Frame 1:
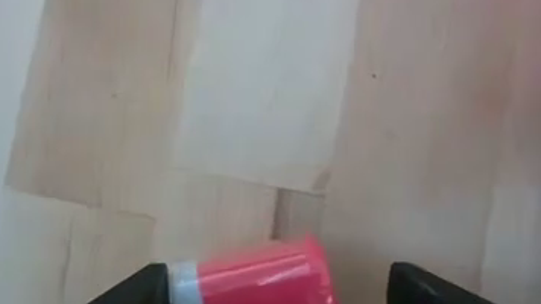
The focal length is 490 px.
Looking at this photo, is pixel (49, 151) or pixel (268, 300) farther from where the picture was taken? Pixel (49, 151).
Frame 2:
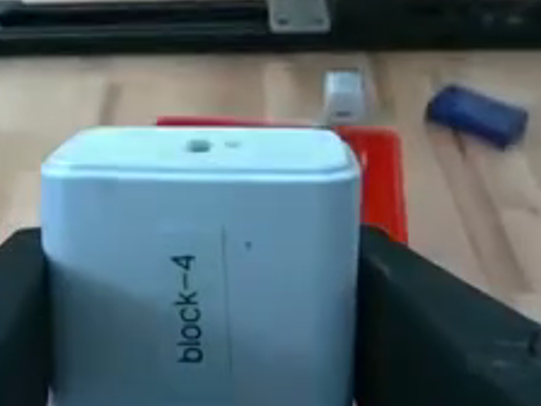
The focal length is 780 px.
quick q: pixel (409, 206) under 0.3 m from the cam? No
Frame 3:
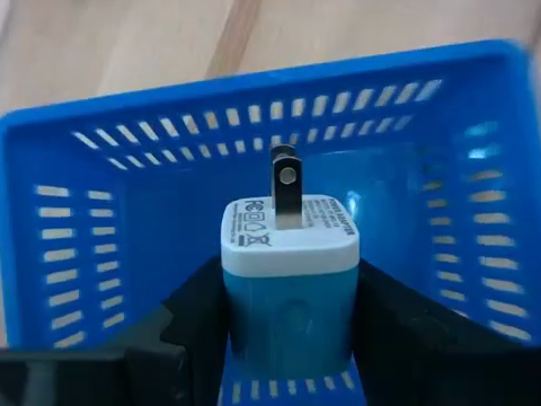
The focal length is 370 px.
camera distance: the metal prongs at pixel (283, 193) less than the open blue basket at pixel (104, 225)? Yes
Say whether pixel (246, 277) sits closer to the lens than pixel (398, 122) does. Yes
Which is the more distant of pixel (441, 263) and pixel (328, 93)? Pixel (441, 263) is further away.
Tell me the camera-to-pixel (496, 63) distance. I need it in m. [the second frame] Close to 0.671 m.
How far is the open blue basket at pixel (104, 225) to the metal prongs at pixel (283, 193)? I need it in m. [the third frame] 0.091 m or so.
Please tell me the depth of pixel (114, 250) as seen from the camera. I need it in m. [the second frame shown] It's about 0.091 m away.
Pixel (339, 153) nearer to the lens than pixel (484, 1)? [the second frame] Yes
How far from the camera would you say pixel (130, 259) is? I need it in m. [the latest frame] Somewhere near 0.153 m.
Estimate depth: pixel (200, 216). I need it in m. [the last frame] Depth: 0.155 m.
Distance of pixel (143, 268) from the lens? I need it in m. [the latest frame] It's 0.153 m away.
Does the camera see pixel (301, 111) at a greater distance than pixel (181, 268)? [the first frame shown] Yes
